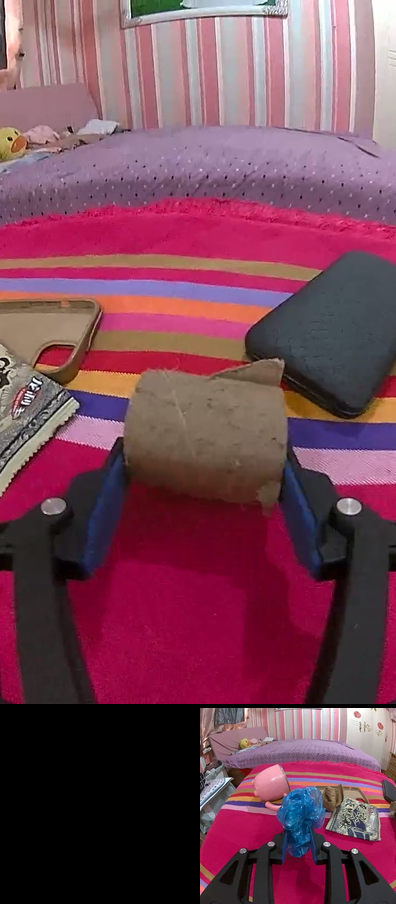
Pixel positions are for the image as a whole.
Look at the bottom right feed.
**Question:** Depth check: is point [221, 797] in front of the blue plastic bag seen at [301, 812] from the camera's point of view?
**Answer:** no

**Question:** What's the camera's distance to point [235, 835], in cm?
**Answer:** Looks like 14.8 cm.

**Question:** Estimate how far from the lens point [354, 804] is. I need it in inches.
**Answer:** 7.1 in or so.

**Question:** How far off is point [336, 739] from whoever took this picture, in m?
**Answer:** Maybe 2.056 m.

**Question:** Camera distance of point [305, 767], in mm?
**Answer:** Roughly 315 mm.

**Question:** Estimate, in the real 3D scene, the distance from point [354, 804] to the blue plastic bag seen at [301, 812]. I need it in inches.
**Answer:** Approximately 5.6 in.

